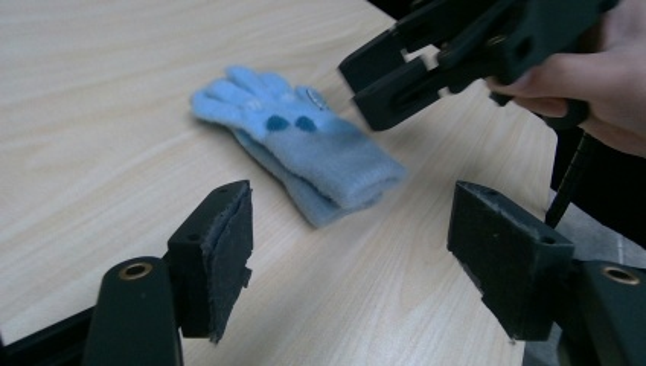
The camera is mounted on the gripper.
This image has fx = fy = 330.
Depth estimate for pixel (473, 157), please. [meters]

0.294 m

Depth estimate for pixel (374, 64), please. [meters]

0.204 m

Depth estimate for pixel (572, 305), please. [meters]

0.066 m

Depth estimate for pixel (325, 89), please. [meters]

0.280 m

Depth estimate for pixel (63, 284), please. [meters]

0.129 m

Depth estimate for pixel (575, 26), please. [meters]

0.140 m

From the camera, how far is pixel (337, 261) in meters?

0.178 m

